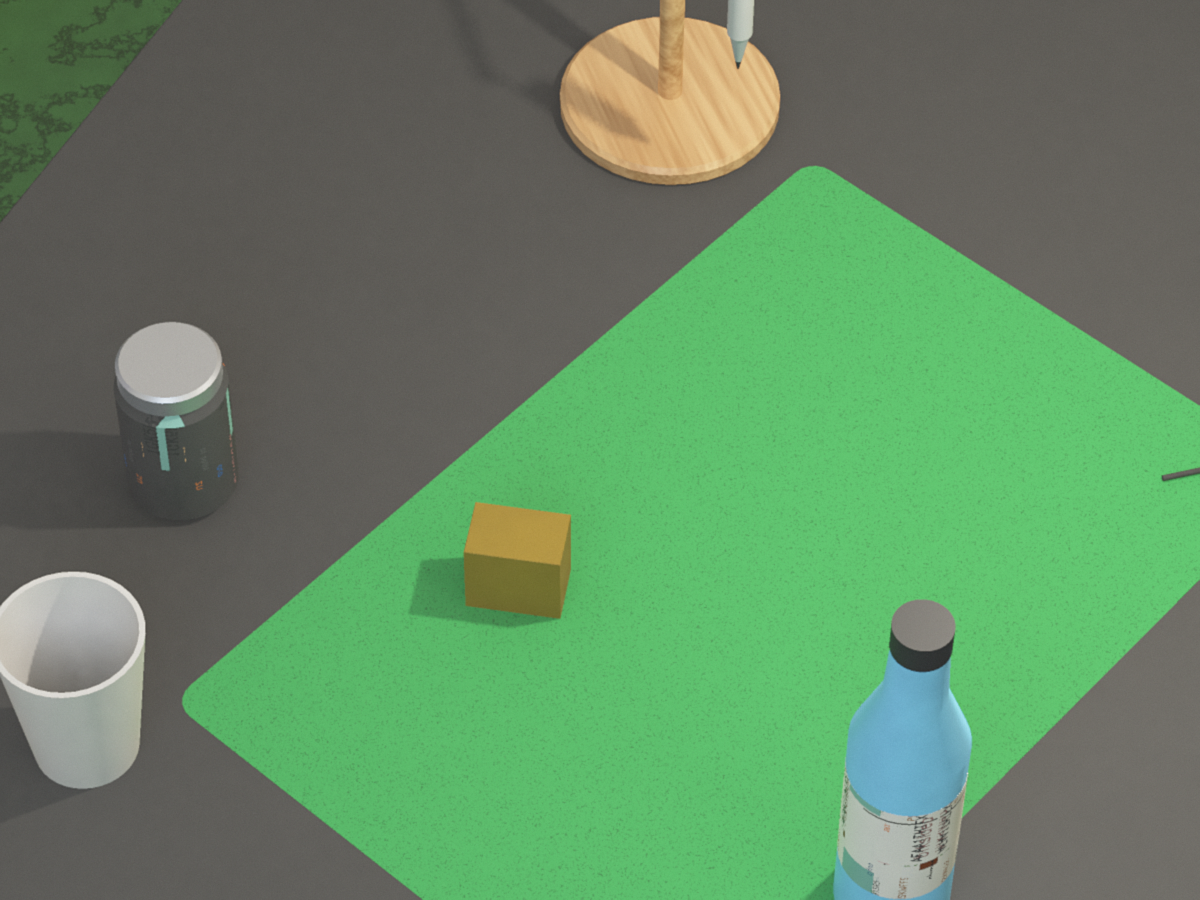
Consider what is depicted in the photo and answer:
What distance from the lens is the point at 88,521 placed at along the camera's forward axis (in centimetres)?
210.6

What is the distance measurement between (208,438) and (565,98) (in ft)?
1.201

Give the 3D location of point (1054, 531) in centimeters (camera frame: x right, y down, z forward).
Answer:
(25.1, 4.5, 210.4)

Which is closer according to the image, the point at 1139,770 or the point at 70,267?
the point at 1139,770

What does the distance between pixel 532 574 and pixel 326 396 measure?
0.650 feet

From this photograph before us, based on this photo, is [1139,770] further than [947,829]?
Yes

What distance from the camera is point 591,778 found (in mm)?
2000

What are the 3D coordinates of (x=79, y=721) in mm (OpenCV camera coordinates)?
(-264, 138, 1933)

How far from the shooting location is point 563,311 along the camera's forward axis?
220.4 cm

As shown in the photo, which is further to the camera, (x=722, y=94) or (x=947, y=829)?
(x=722, y=94)

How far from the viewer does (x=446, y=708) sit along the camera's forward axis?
2028 millimetres

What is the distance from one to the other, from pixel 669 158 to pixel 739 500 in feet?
0.820

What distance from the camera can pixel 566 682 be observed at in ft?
6.689

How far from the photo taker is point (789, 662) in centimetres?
204.8

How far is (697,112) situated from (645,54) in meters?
0.058

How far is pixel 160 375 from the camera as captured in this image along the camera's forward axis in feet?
6.672

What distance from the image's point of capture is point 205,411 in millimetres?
2042
